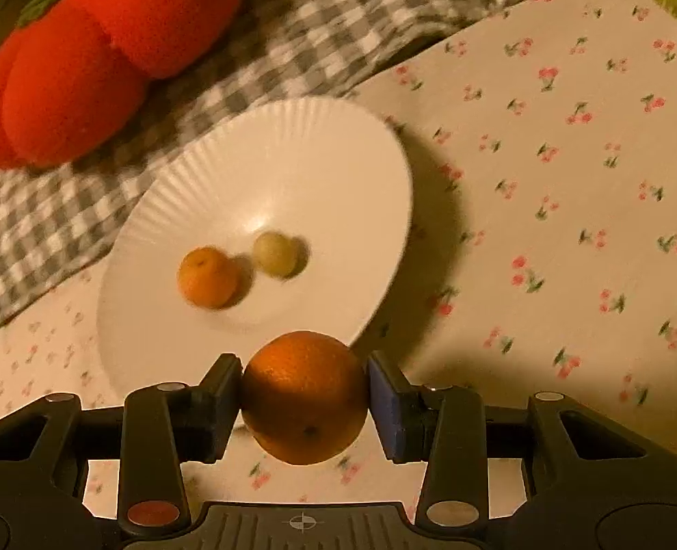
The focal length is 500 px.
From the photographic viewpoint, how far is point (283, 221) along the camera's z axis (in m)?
0.31

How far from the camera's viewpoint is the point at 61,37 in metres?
0.31

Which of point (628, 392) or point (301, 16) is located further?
point (301, 16)

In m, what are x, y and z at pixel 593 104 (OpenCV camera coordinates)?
(0.143, -0.091, 0.247)

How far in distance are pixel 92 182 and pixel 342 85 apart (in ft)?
0.73

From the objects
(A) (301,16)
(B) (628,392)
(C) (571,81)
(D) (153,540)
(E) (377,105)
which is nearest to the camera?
(D) (153,540)

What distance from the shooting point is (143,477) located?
6.6cm

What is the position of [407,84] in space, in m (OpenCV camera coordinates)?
(0.045, -0.120, 0.307)

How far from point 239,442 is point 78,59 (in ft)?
0.93

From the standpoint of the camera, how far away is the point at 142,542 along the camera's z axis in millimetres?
52

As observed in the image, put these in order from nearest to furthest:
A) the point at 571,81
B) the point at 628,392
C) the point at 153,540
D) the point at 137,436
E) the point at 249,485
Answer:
the point at 153,540 → the point at 137,436 → the point at 628,392 → the point at 249,485 → the point at 571,81

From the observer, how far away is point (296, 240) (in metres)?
0.30

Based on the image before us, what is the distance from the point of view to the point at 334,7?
13.64 inches

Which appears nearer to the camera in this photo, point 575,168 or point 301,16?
point 575,168

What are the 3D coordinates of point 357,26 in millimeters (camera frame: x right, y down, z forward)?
(15, -174, 329)

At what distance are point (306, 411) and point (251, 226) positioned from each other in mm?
215

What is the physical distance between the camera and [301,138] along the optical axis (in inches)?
12.00

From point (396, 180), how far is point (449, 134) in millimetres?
71

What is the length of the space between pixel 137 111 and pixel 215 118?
0.272 ft

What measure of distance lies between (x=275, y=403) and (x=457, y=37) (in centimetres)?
26.8

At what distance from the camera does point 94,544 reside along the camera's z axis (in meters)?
0.05

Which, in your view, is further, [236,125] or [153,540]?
[236,125]

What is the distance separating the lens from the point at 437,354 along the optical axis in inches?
9.08
